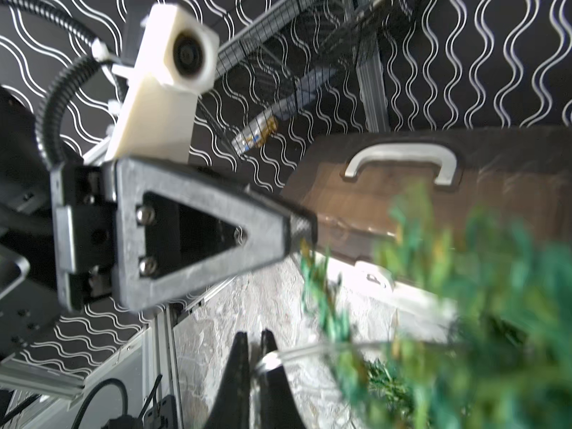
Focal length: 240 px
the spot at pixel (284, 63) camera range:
0.480 m
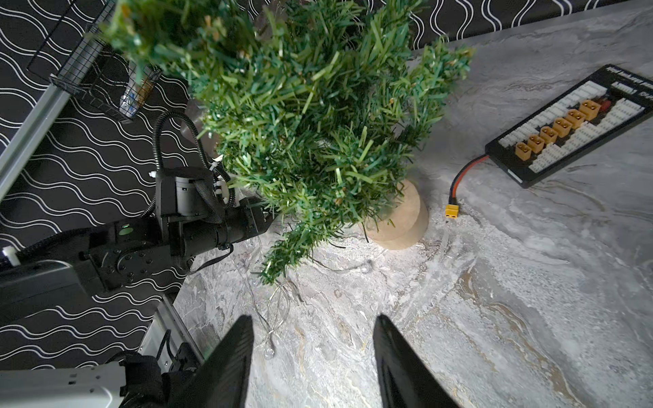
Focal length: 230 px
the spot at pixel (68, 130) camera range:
0.485 m
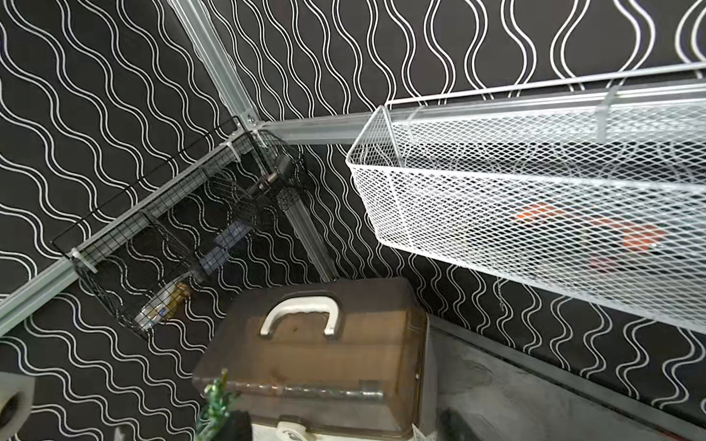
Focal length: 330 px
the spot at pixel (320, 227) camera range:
0.794 m
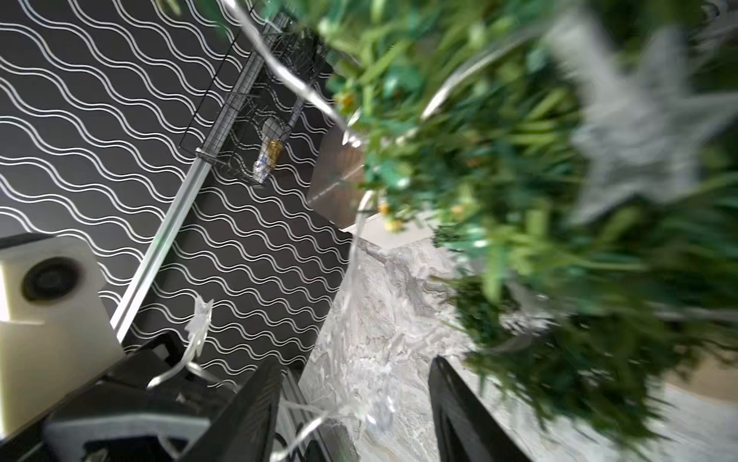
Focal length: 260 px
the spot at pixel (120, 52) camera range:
0.453 m
